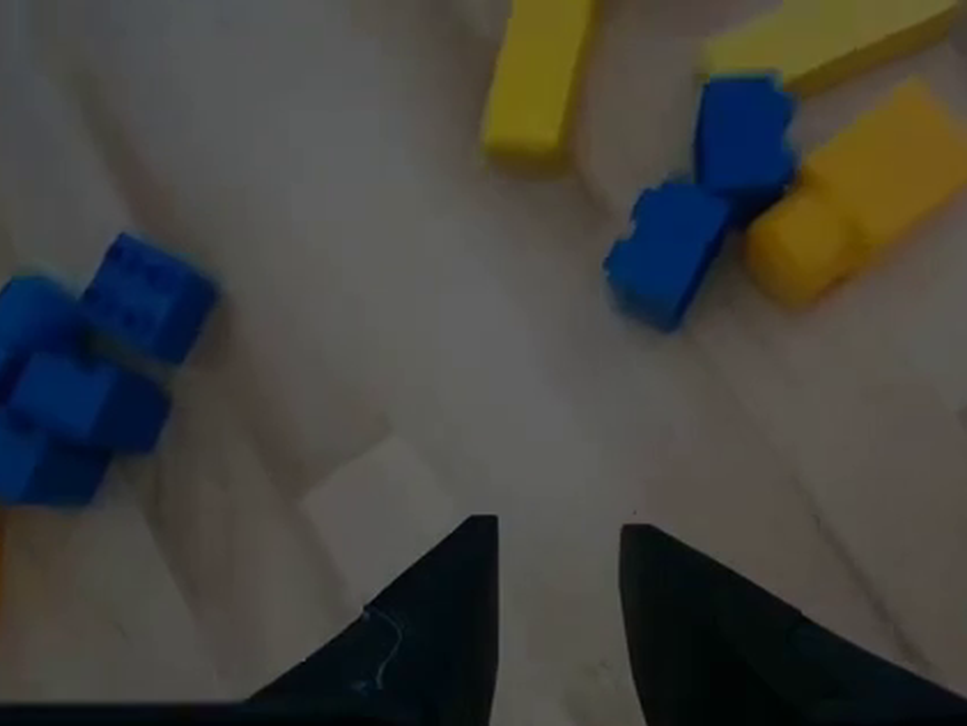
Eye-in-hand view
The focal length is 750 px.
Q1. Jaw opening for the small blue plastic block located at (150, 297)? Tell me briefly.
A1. It's about 3.6 centimetres across.

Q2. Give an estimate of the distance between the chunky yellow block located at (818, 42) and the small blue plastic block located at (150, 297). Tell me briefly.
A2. Around 21.9 centimetres.

